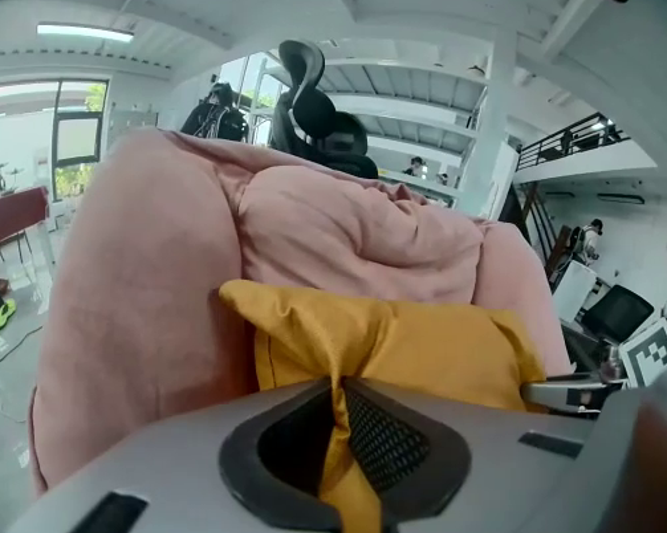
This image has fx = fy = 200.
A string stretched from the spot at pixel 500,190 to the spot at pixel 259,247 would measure 428.0 centimetres.
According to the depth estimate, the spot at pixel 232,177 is 18.8 centimetres from the camera.
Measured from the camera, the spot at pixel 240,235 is 18.2 centimetres away.
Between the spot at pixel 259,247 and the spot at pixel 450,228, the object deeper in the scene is the spot at pixel 450,228.
